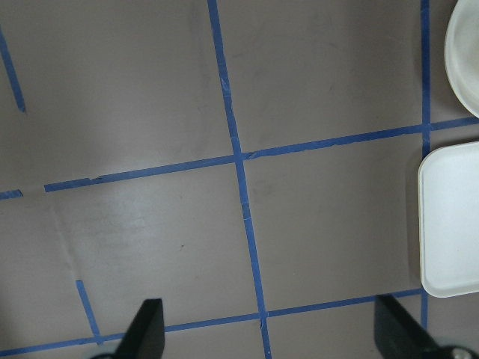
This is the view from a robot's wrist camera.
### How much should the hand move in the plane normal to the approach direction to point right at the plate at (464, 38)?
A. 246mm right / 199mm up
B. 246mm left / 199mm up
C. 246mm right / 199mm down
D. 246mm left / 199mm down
A.

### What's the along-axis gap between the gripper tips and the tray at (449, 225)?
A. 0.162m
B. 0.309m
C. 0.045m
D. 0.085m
B.

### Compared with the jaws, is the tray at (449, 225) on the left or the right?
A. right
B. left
A.

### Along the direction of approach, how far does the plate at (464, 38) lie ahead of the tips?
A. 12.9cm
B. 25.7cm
B.

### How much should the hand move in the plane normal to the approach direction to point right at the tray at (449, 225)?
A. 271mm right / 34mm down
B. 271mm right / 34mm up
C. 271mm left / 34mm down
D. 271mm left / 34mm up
A.

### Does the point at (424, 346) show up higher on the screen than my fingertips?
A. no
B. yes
A.

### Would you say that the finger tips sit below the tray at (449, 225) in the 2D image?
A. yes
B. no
A.

